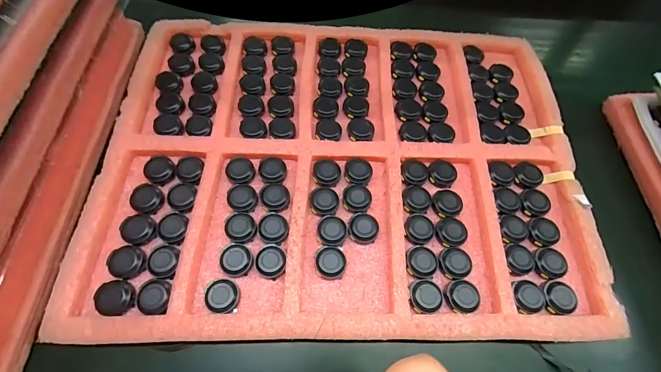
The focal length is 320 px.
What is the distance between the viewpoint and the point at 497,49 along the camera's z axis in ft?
1.443

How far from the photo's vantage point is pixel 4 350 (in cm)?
25.4

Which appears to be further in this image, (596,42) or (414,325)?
(596,42)

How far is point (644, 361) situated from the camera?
308 mm

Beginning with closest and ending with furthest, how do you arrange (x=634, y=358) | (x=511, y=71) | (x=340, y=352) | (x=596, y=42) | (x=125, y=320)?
(x=125, y=320), (x=634, y=358), (x=511, y=71), (x=340, y=352), (x=596, y=42)

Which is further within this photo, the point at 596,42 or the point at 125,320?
the point at 596,42

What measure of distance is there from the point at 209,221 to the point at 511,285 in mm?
293

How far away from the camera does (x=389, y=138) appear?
360 mm

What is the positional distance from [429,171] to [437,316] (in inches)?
5.76

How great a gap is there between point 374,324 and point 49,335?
0.867ft

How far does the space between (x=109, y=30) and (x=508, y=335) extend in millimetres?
501

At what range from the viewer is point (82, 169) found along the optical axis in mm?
327

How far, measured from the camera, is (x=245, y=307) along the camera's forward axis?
291mm

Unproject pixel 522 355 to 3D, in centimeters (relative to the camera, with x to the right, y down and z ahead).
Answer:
(17.9, 15.8, 30.1)

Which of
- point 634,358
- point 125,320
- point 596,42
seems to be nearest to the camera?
point 125,320

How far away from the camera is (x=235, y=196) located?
1.057 ft

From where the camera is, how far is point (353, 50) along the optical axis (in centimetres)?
42.0

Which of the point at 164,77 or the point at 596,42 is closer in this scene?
the point at 164,77

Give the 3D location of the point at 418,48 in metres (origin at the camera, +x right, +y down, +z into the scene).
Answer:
(0.115, -0.180, 0.424)

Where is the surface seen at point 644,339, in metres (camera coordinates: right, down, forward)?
(0.307, 0.150, 0.317)

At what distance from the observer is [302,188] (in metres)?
0.330

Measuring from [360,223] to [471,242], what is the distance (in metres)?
0.116

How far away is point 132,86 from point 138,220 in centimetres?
16.1
